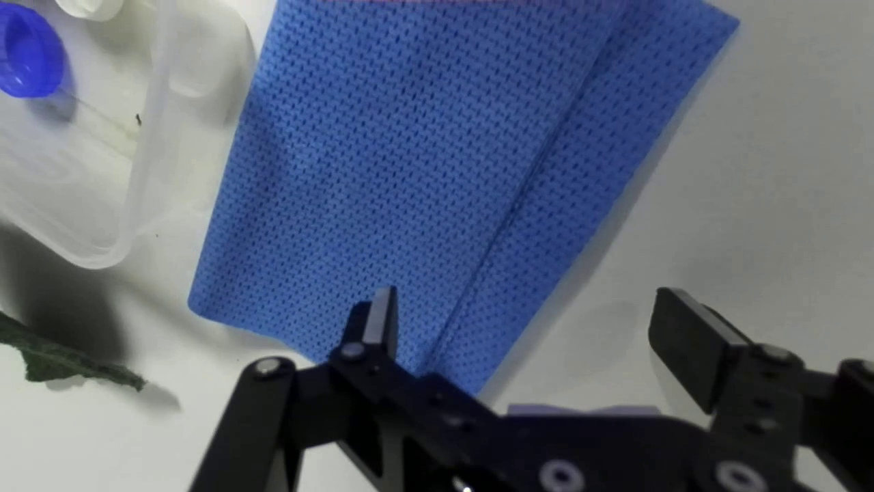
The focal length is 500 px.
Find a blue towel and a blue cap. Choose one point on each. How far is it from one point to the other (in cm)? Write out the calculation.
Blue towel: pixel (438, 171), depth ≈ 17.9 cm
Blue cap: pixel (31, 55), depth ≈ 22.8 cm
Gap across the image ≈ 19.5 cm
Depth gap = 22.8 − 17.9 = 4.9 cm
Total distance = √(gap across the image² + depth gap²) = √(19.5² + 4.9²) = 20.1 cm
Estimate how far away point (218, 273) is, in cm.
21.7
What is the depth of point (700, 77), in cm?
15.5
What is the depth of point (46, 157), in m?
0.254
